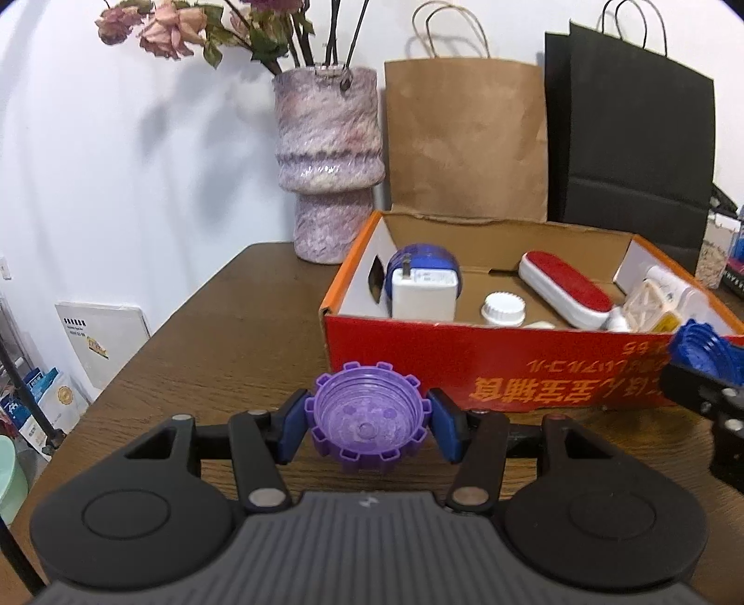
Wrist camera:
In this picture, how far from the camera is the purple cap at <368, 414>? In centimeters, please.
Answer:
14.2 centimeters
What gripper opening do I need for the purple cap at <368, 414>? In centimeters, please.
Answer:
5.0 centimeters
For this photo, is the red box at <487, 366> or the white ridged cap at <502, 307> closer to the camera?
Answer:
the red box
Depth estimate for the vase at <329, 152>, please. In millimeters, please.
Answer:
342 millimeters
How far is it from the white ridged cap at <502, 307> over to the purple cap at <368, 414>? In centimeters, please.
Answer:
19.7 centimeters
